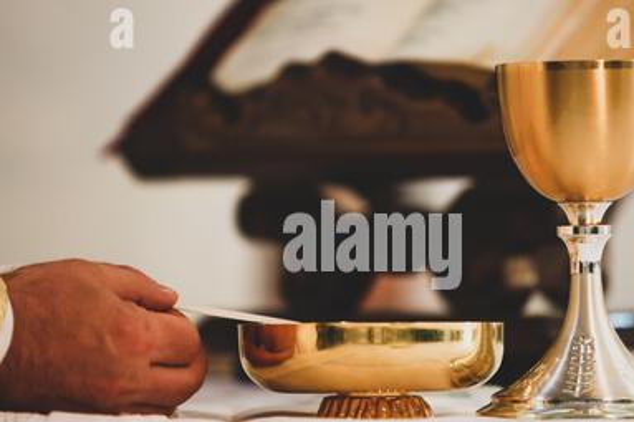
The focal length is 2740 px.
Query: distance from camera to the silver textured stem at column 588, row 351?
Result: roughly 1594 mm
